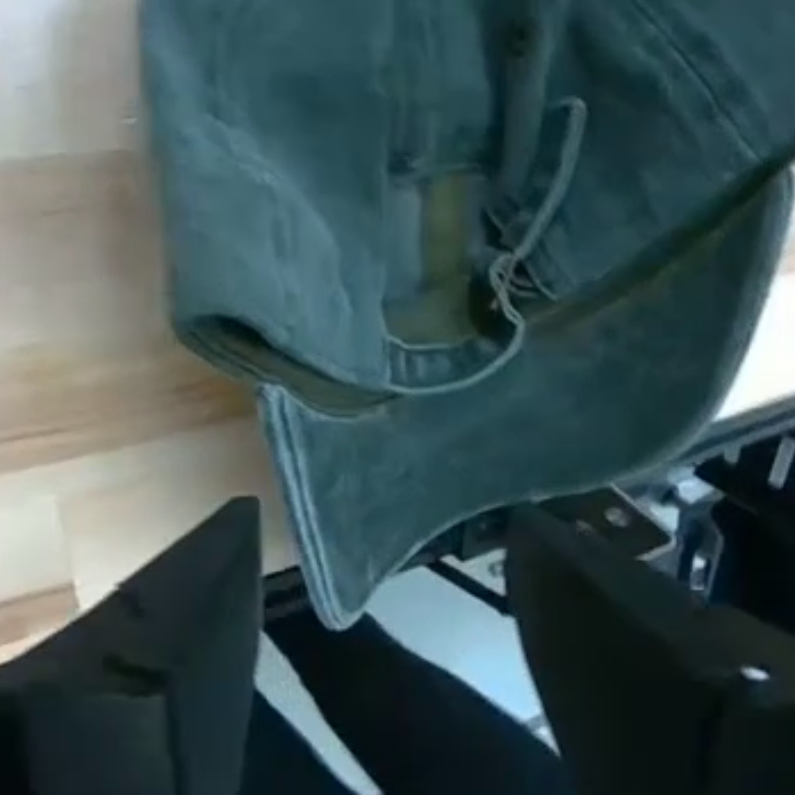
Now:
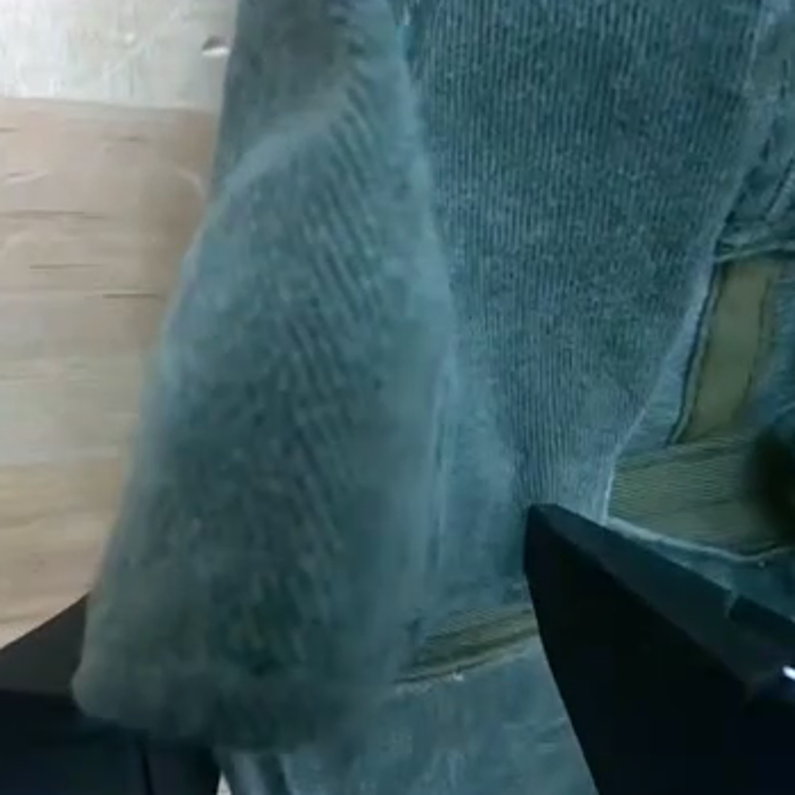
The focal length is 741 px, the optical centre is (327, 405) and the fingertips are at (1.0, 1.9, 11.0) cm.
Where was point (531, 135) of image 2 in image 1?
[278, 127]
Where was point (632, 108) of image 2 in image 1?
[325, 104]
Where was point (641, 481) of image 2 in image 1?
[400, 311]
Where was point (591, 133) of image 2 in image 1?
[307, 120]
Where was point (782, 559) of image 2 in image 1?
[471, 342]
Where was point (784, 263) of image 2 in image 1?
[460, 177]
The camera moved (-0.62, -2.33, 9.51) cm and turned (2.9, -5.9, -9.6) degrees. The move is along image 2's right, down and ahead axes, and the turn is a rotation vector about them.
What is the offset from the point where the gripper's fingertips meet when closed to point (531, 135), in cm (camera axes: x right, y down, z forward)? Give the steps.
In image 1: (278, 127)
Lens distortion: small
Corrected for the turn = (278, 127) rotated by (-2.9, 5.9, 9.6) degrees = (397, 171)
Shift in x = 397 - 531 = -134 px
Pixels from centre = 397 - 327 = 70 px
Depth = (focal length * move right - pixels from centre * move ahead) / shift = (741 * (-0.62) - 70 * 9.51) / (-134) = (-459.42 - 665.7) / (-134) = -1125.12 / (-134) = 8.4 cm
Right of the camera = (x - centre x) * depth / focal length = (531 - 327) * 8.4 / 741 = 2.3 cm
Down from the camera = (y - centre y) * depth / focal length = (135 - 405) * 8.4 / 741 = -3.1 cm
Offset = (right, down, depth) - fingertips = (2.3, -3.1, 8.4) - (1.0, 1.9, 11.0) = (1.3, -5.0, -2.6) cm
Between the fingers? no
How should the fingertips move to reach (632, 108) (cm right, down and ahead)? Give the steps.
In image 1: (325, 104)
Lens distortion: small
Corrected for the turn = (325, 104) rotated by (-2.9, 5.9, 9.6) degrees = (447, 155)
Shift in x = 447 - 632 = -185 px
Pixels from centre = 447 - 327 = 120 px
Depth = (focal length * move right - pixels from centre * move ahead) / shift = (741 * (-0.62) - 120 * 9.51) / (-185) = (-459.42 - 1141.2) / (-185) = -1600.62 / (-185) = 8.7 cm
Right of the camera = (x - centre x) * depth / focal length = (632 - 327) * 8.7 / 741 = 3.6 cm
Down from the camera = (y - centre y) * depth / focal length = (108 - 405) * 8.7 / 741 = -3.5 cm
Offset = (right, down, depth) - fingertips = (3.6, -3.5, 8.7) - (1.0, 1.9, 11.0) = (2.6, -5.4, -2.3) cm
Between the fingers? no
